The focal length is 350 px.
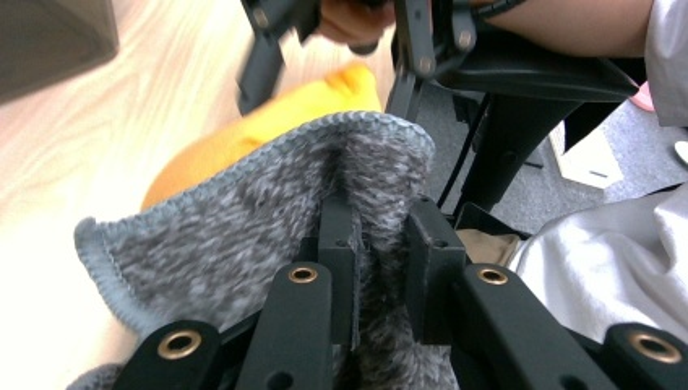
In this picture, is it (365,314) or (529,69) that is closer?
(365,314)

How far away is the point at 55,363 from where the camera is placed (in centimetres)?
16.3

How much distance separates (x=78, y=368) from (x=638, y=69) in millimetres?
557

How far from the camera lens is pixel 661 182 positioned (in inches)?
59.73

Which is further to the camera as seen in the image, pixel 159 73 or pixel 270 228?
pixel 159 73

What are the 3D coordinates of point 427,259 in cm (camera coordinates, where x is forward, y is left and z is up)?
(7.8, -1.8, -1.4)

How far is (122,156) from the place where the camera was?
23.4 cm

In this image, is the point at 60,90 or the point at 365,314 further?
the point at 60,90

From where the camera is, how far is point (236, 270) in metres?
0.110

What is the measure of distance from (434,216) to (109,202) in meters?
0.207

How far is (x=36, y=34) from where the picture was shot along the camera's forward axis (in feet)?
0.744

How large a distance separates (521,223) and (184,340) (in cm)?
129.6

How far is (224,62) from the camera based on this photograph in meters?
0.311

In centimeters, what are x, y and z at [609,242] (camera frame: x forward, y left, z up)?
(32.4, -24.6, -4.4)

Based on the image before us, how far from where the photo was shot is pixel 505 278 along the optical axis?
71mm

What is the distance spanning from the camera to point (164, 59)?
297 millimetres

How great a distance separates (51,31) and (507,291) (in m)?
0.307

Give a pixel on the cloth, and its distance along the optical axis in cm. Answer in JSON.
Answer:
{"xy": [245, 236], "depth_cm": 10.7}

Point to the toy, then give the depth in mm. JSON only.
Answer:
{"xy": [268, 122], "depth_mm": 128}
